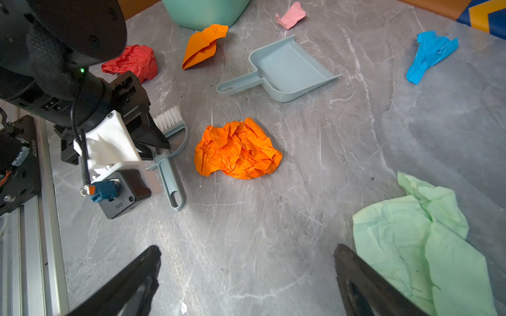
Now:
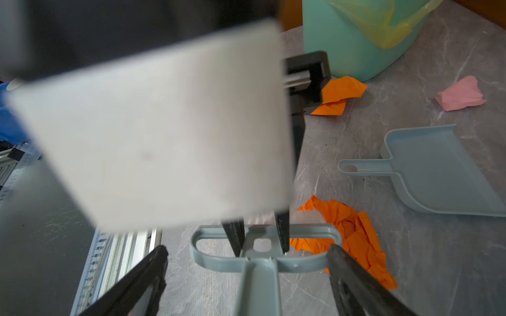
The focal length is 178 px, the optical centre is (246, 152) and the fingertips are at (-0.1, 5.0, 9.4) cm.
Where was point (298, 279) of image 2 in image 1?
[217, 198]
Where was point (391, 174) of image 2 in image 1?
[260, 81]
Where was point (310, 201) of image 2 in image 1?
[206, 131]
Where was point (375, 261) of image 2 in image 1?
[265, 145]
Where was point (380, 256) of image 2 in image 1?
[267, 141]
